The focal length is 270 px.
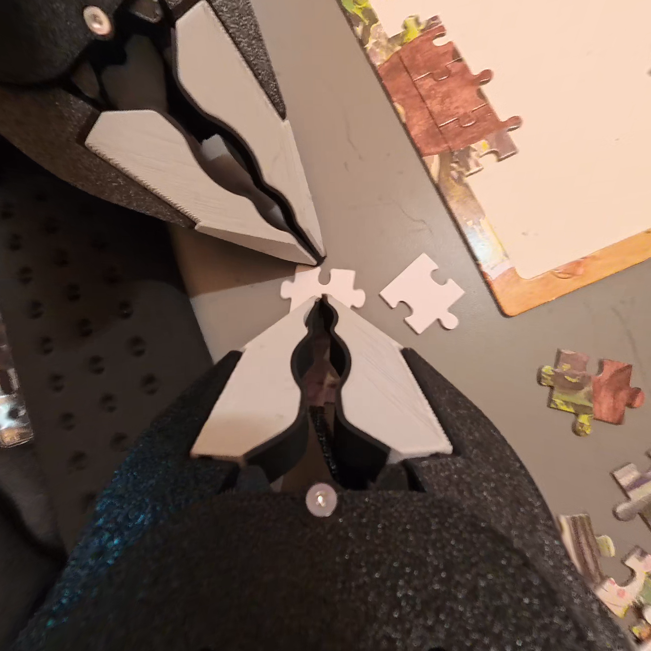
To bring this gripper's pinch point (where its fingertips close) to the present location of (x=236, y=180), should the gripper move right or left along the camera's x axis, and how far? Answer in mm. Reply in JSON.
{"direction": "left", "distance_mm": 54}

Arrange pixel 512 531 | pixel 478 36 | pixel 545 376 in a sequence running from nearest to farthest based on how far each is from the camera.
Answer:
pixel 512 531
pixel 545 376
pixel 478 36

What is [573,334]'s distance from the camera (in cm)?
14.3

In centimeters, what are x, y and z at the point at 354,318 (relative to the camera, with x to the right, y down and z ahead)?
(1.2, -0.3, 11.2)

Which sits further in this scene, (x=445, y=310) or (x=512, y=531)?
(x=445, y=310)

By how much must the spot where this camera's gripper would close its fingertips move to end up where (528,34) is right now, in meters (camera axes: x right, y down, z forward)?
(0.120, -0.156, 0.009)

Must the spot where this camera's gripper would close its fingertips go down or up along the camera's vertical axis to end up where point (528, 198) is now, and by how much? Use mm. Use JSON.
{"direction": "up", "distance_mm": 55}

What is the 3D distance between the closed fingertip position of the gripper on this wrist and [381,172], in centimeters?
8.4

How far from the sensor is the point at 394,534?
0.154 ft

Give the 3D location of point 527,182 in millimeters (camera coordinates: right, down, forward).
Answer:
(113, -80, 153)

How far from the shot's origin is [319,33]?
0.573 ft

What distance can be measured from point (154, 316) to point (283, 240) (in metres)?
0.082

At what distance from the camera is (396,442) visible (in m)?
0.065

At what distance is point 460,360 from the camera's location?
147mm

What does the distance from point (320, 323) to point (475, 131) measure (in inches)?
5.63

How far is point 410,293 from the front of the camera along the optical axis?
15.2 cm

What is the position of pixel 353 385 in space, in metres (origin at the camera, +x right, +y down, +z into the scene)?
(0.008, 0.018, 0.081)

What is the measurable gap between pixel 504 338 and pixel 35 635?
179 mm

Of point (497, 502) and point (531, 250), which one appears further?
point (531, 250)

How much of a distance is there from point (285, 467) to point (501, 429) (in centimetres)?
12.3

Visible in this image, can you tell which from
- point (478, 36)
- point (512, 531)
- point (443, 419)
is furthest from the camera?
point (478, 36)

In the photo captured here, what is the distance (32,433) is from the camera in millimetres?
143

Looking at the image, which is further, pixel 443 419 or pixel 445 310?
pixel 445 310

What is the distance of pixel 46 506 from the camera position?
173 mm

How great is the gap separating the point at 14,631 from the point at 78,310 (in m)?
0.165

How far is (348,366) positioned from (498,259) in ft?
0.381

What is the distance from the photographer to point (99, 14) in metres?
0.080
